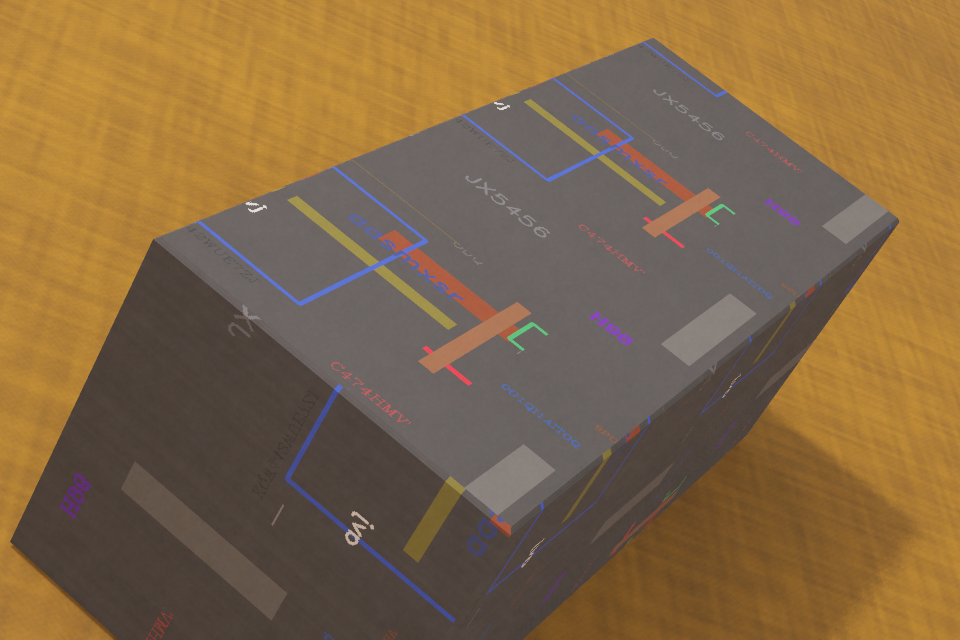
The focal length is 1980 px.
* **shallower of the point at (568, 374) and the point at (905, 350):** the point at (568, 374)
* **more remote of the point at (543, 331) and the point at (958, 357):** the point at (958, 357)
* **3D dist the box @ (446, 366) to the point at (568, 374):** 2.6 cm
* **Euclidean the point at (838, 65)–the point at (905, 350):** 19.6 cm
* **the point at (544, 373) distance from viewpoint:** 33.9 cm
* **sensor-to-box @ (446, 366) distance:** 32.6 cm
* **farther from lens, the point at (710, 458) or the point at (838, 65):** the point at (838, 65)
